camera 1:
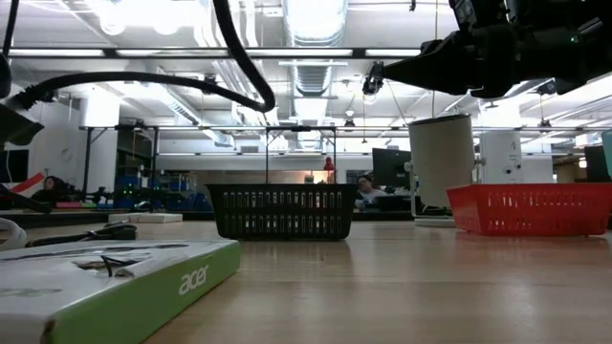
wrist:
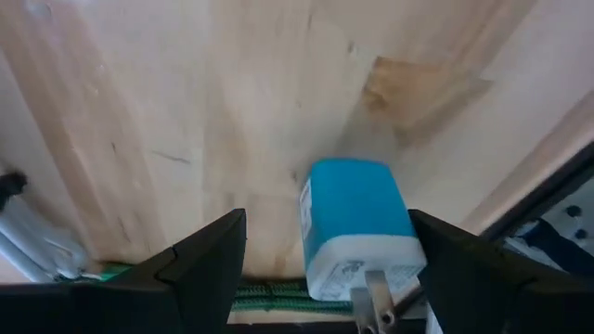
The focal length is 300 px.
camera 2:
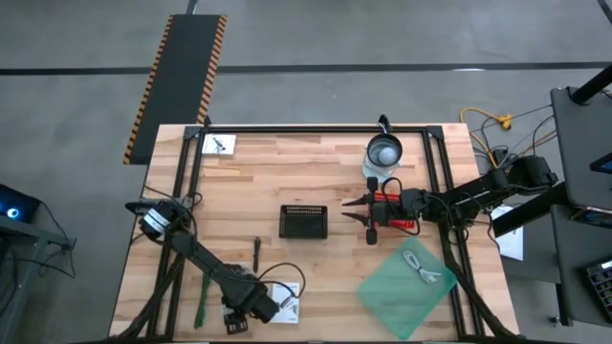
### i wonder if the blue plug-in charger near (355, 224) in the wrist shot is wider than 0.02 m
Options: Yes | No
Yes

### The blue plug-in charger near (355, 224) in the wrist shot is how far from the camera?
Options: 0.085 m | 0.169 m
0.085 m

